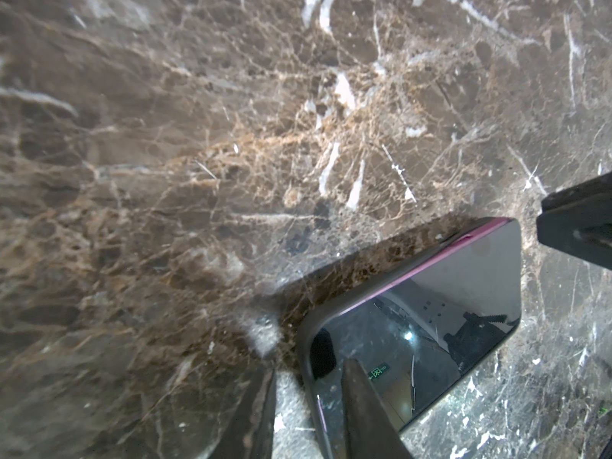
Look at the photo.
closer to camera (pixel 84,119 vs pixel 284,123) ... pixel 84,119
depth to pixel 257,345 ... 10 cm
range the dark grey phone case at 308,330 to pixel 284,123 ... 8 cm
